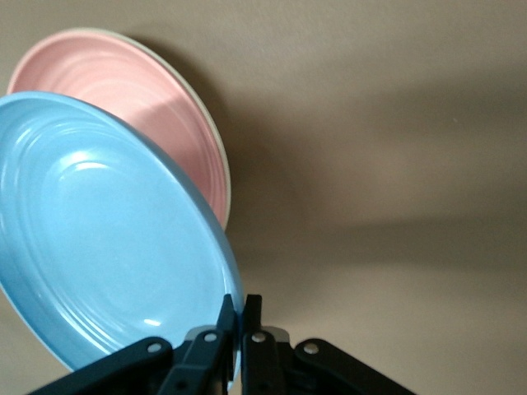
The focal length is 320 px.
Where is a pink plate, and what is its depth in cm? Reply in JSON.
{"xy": [95, 66], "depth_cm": 24.3}
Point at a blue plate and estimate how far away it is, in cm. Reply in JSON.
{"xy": [116, 254], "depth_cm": 17.1}
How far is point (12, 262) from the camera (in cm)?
20.0
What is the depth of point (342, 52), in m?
0.193
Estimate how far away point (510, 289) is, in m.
0.215
